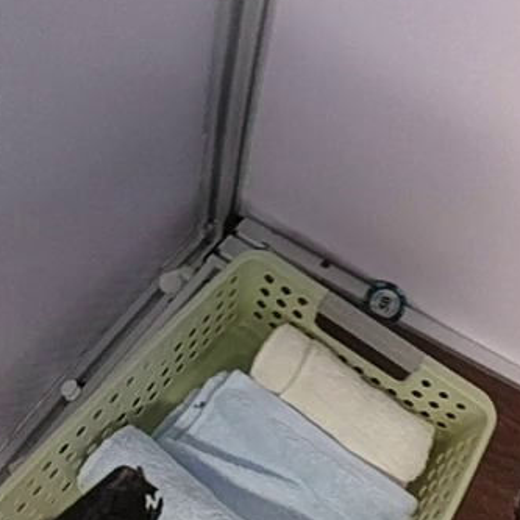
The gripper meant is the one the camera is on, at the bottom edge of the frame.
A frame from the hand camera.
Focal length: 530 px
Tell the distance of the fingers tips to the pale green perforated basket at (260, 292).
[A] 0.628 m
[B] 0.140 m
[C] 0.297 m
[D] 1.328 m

C

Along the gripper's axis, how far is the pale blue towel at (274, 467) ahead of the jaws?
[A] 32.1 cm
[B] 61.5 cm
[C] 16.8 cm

C

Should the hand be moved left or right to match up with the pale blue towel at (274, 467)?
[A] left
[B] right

A

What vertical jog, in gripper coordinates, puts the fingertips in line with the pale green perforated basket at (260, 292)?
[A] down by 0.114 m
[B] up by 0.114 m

A

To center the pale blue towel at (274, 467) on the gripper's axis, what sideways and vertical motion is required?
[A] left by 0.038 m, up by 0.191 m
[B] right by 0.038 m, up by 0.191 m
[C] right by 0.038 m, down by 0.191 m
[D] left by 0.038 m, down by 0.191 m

D

